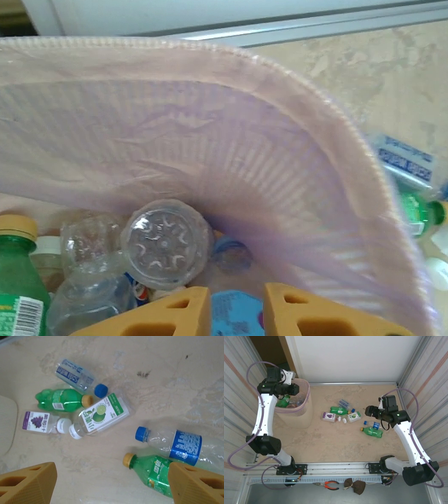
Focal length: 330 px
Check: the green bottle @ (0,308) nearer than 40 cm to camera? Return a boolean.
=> true
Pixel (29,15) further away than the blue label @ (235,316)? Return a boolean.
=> true
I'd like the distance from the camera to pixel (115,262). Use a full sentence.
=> Pixel (115,262) sits 25.1 cm from the camera.
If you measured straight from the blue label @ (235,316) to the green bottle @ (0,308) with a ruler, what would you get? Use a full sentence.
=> Between the blue label @ (235,316) and the green bottle @ (0,308), the distance is 13.1 cm.
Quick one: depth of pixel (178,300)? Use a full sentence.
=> From the viewpoint of this photo, pixel (178,300) is 8.1 cm away.
